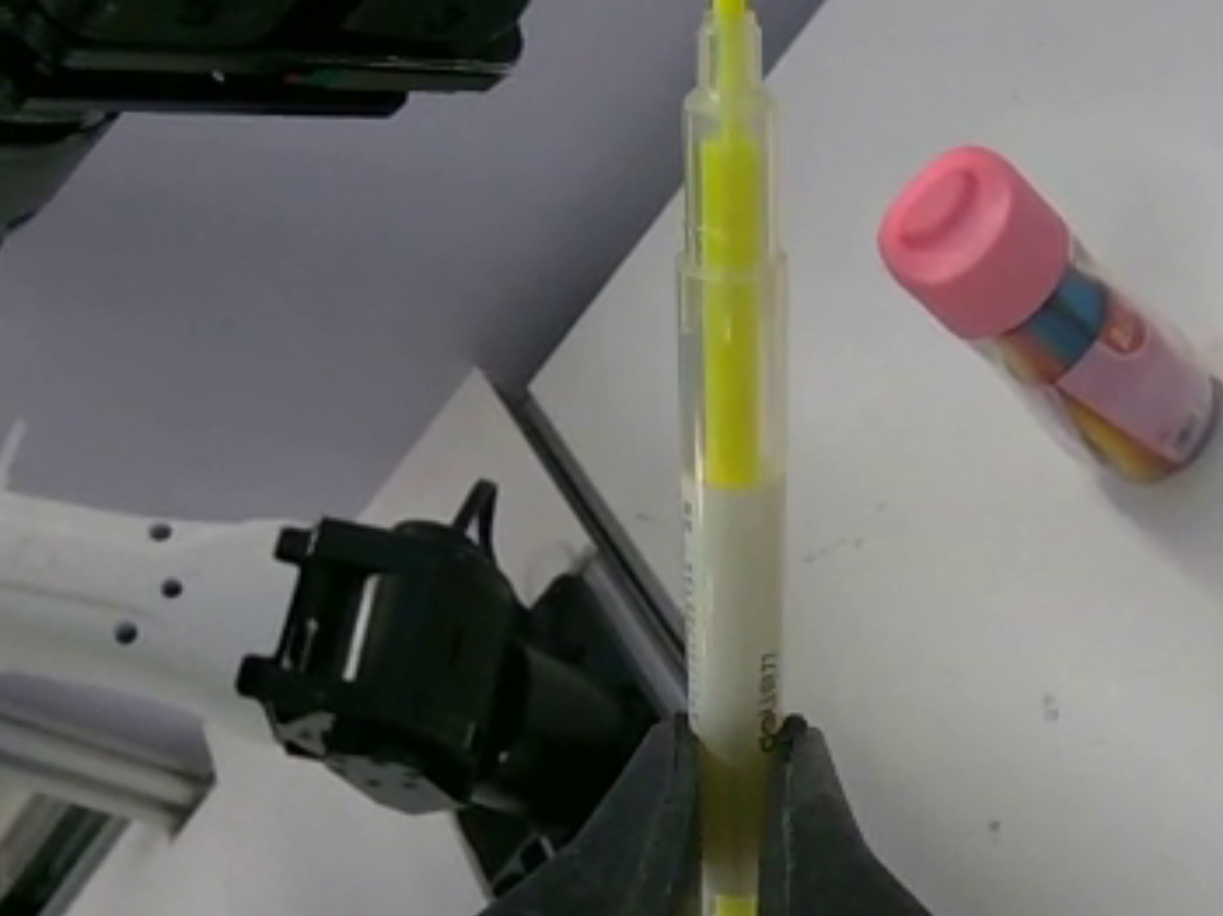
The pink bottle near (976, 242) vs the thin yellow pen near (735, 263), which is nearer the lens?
Pretty sure it's the thin yellow pen.

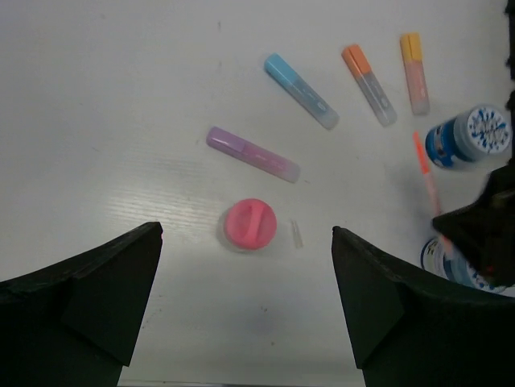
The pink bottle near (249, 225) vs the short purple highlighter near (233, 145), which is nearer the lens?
Pretty sure it's the pink bottle.

